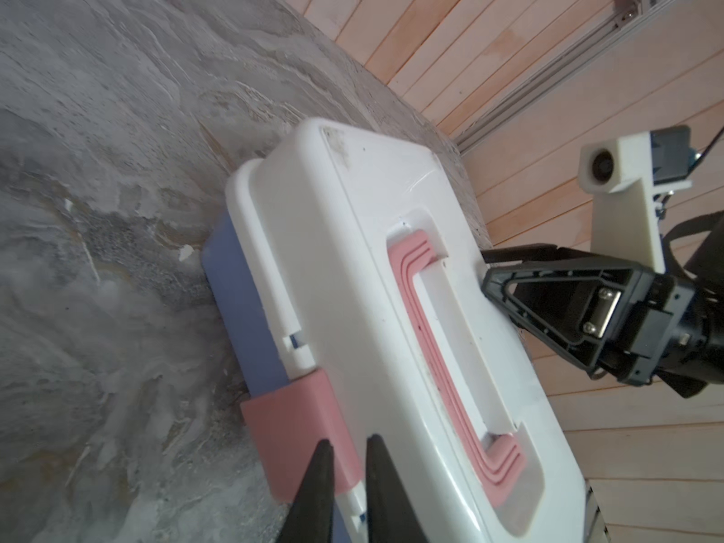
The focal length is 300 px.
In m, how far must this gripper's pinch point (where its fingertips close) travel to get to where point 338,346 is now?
0.05

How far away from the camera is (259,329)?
0.17 metres

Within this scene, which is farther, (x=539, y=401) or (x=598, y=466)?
(x=598, y=466)

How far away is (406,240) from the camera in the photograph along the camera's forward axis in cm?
16.3

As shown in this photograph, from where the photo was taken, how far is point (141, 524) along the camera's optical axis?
0.14m

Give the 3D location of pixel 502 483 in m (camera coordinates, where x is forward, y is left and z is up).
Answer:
(0.144, -0.066, -0.094)

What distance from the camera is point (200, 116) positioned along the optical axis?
25.1cm

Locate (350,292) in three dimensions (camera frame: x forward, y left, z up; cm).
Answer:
(12.6, 0.5, -0.8)

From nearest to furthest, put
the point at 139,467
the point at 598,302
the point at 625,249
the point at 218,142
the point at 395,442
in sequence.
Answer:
the point at 395,442 → the point at 139,467 → the point at 598,302 → the point at 625,249 → the point at 218,142

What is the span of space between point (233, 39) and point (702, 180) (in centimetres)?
74.5

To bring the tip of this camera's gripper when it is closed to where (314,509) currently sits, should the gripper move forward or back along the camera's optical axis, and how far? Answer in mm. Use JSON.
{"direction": "back", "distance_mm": 28}

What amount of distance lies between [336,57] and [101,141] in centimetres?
37.7

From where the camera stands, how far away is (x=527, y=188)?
28.12 inches

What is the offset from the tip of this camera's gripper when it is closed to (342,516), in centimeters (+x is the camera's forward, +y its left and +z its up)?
(4.7, 0.5, -5.3)

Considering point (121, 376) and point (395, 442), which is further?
point (121, 376)

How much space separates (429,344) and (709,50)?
777 mm

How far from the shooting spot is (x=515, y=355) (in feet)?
0.65

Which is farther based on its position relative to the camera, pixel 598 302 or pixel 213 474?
pixel 598 302

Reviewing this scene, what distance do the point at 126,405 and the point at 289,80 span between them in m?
0.35

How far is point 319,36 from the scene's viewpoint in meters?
0.46

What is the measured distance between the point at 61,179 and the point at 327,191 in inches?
6.33

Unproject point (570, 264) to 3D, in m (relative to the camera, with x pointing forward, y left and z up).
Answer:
(0.194, -0.129, 0.004)

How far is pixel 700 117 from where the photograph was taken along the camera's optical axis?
54.5cm

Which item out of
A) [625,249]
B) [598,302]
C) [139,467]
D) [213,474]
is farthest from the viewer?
[625,249]

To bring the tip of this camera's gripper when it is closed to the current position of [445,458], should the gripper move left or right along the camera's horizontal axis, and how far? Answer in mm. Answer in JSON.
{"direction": "right", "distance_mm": 37}

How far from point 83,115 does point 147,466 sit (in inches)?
7.87

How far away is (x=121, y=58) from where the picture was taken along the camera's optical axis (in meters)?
0.22
